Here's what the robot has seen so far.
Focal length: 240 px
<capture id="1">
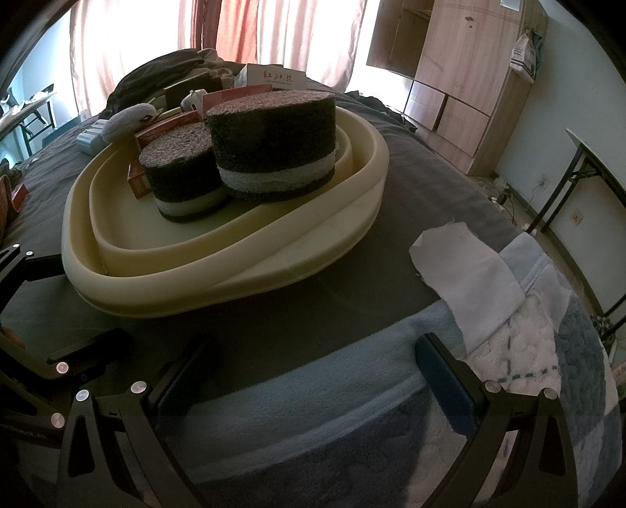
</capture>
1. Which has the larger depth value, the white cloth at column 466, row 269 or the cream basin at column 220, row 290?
white cloth
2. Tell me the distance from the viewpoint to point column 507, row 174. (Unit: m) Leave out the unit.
1.255
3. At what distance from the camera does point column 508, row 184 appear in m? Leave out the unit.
1.272
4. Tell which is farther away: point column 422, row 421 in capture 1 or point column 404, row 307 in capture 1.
point column 404, row 307 in capture 1
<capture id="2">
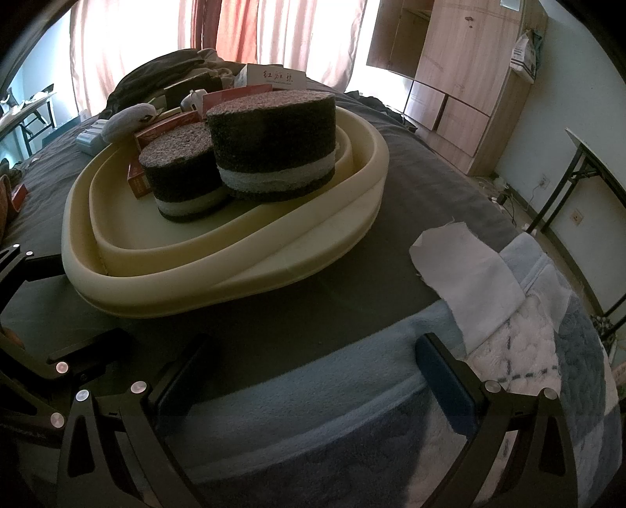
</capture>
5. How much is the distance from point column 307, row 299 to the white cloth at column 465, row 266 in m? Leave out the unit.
0.105
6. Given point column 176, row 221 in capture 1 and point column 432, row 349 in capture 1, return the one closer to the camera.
point column 432, row 349 in capture 1
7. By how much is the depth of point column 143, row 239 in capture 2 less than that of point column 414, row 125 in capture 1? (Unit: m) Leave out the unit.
1.312
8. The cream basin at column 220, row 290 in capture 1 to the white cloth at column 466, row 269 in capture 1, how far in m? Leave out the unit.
0.144
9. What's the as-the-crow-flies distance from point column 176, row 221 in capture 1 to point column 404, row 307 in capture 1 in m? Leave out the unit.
0.140
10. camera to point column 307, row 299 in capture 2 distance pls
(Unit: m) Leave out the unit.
0.126
